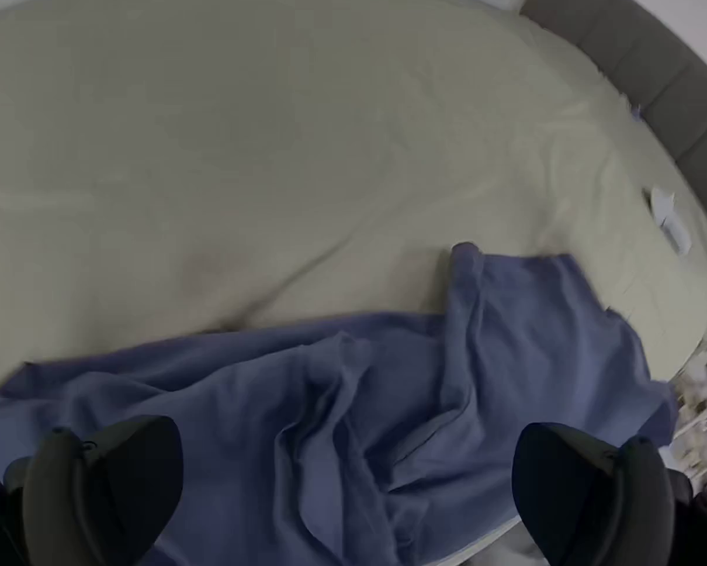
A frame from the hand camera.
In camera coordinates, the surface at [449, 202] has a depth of 250 mm.
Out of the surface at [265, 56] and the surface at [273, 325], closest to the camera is the surface at [273, 325].
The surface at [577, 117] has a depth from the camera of 440 mm.
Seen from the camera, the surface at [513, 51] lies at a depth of 502 mm.
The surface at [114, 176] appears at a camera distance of 177 mm.
